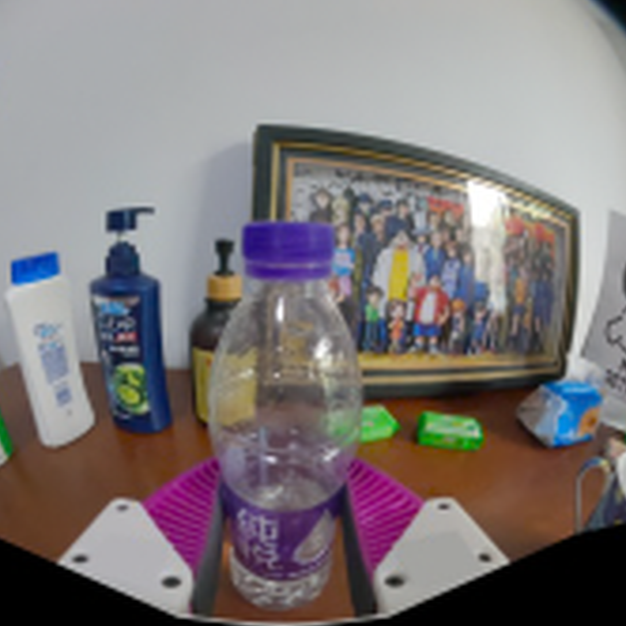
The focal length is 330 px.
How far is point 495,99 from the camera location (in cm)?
43.8

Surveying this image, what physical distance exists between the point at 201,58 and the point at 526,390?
75.4 cm

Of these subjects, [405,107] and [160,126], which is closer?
[160,126]

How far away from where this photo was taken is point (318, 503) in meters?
0.10

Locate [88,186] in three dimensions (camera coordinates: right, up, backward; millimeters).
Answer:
(-324, 193, -375)

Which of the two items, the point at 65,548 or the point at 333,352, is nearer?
the point at 333,352

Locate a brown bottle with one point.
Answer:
[216, 318]

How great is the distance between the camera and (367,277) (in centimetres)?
41.5

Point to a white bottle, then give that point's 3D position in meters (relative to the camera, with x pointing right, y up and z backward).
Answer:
(50, 348), at (-0.247, -0.031, -0.238)

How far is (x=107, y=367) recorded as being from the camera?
0.923 ft

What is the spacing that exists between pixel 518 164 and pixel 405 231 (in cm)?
32.2

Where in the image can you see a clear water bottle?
(284, 420)

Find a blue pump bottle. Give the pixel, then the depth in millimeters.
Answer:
[126, 318], 269 millimeters

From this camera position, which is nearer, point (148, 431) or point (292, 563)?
point (292, 563)

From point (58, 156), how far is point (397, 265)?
0.54 metres

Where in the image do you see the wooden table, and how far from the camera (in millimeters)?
[69, 477], 223 millimeters

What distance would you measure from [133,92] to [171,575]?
541mm

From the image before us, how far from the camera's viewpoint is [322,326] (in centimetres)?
9.9

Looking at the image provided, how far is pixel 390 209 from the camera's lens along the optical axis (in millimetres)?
412

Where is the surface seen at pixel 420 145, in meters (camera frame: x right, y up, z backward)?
(0.169, 0.258, -0.440)

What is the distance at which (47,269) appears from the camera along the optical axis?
230 millimetres

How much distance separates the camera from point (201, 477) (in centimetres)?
11.1
